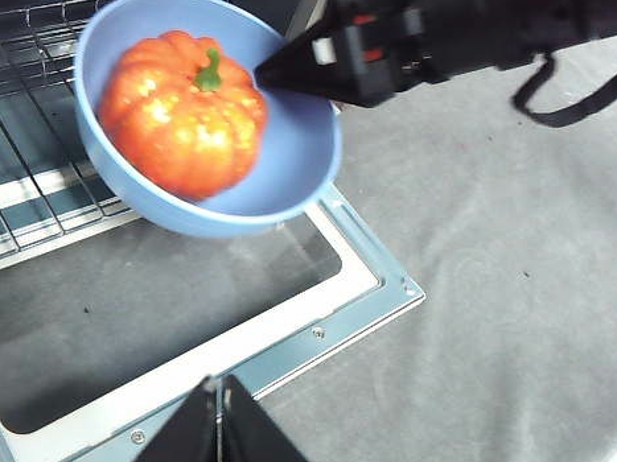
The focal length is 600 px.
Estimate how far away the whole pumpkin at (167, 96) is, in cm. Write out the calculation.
Actual span: about 9.0 cm
Opposite edges: (123, 54), (247, 173)
Span in pixels = sqrt((247 - 123)^2 + (173 - 54)^2) = 172 px
Distance from the camera = focal length * actual span / span in pixels = 600 * 9.0 / 172 = 31.4 cm
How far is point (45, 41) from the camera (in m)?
0.412
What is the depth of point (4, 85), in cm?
40.6
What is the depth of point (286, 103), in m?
0.360
